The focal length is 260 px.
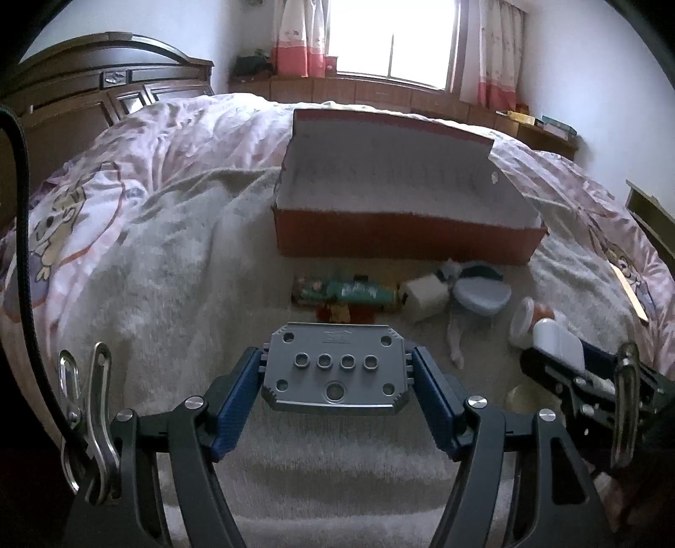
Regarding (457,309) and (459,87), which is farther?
(459,87)

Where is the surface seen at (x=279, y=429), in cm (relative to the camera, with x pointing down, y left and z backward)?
(8.6, 3.5, -13.3)

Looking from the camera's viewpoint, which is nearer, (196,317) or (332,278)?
(196,317)

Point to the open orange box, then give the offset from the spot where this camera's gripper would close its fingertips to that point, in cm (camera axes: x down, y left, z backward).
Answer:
(404,227), offset (-7.9, -5.3, -6.8)

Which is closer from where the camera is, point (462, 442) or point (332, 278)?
point (462, 442)

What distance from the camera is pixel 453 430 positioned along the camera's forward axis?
2.56 inches

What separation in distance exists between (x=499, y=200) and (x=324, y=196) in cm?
23.9

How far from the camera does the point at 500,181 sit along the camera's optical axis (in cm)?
28.8

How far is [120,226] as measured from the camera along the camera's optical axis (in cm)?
24.4

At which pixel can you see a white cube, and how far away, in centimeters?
[424, 297], 17.3 centimeters

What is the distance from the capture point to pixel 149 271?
0.18 metres

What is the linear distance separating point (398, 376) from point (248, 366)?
6.3 cm

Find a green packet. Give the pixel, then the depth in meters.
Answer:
(349,290), 0.190 meters

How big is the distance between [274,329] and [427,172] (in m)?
0.30

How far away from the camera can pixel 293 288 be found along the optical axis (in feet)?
0.62

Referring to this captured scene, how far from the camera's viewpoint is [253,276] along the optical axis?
0.662 feet

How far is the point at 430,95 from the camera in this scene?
6.083 feet

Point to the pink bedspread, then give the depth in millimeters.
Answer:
[139,143], 356 millimeters

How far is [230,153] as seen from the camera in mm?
373

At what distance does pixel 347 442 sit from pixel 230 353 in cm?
9.4

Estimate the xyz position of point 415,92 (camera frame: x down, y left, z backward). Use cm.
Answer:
(-177.0, -72.0, -184.8)

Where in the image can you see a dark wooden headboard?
[105,88]
